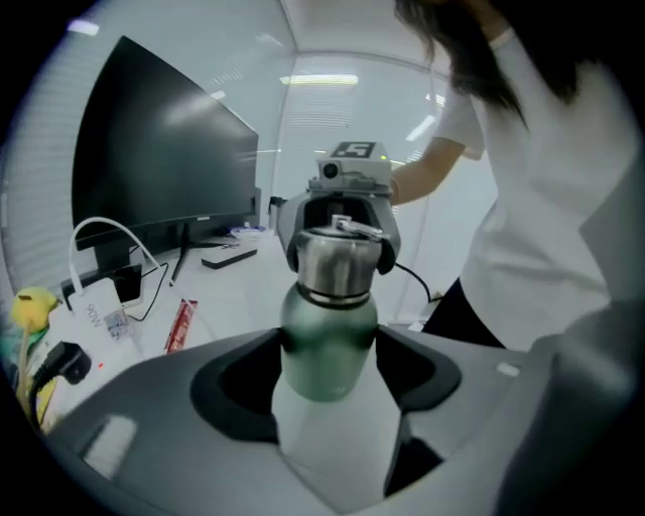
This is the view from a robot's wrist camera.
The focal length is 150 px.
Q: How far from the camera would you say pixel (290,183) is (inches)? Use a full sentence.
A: Pixel (290,183) sits 40.5 in from the camera.
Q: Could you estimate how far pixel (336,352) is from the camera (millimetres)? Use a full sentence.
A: Pixel (336,352) lies at roughly 69 mm from the camera.
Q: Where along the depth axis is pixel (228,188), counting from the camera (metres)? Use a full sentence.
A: Relative to the camera, pixel (228,188) sits at a depth of 0.433 m.
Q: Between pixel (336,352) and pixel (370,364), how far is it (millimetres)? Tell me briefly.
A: Straight-line distance, pixel (370,364) to pixel (336,352): 112 mm.
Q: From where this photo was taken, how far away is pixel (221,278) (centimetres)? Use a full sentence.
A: Measured from the camera, pixel (221,278) is 28.1 cm away.
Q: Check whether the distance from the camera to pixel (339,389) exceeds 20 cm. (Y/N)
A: N.
